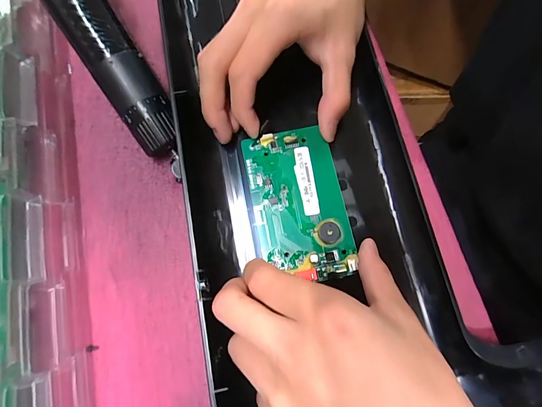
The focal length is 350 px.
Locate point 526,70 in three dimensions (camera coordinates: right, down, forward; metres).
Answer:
(0.201, -0.104, 0.259)

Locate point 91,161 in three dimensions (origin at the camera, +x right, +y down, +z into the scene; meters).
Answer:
(-0.128, -0.030, 0.267)

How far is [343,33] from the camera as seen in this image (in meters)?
0.225

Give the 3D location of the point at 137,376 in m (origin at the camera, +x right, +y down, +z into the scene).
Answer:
(-0.081, 0.105, 0.222)

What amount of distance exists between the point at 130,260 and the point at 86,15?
15.6 centimetres

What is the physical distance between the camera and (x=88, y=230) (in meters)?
0.251

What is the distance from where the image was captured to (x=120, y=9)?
0.300m

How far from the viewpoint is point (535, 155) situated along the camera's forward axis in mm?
275

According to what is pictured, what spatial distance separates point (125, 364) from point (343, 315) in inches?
5.90

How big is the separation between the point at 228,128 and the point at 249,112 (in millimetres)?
19

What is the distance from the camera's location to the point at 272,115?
0.963ft

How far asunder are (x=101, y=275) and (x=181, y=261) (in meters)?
0.052

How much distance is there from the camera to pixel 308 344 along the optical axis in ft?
0.492

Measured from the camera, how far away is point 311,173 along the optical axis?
0.240m

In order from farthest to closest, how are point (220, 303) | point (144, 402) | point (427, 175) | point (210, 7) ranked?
point (210, 7), point (427, 175), point (144, 402), point (220, 303)

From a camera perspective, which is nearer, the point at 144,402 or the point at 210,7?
the point at 144,402

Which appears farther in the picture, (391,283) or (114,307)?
(114,307)

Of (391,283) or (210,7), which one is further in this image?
(210,7)

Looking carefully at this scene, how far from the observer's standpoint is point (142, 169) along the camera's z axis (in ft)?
0.861

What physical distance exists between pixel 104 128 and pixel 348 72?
0.599 feet

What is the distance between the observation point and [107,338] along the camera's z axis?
9.02 inches

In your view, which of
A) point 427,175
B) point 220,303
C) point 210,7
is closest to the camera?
point 220,303

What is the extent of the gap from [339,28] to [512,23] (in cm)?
15.1
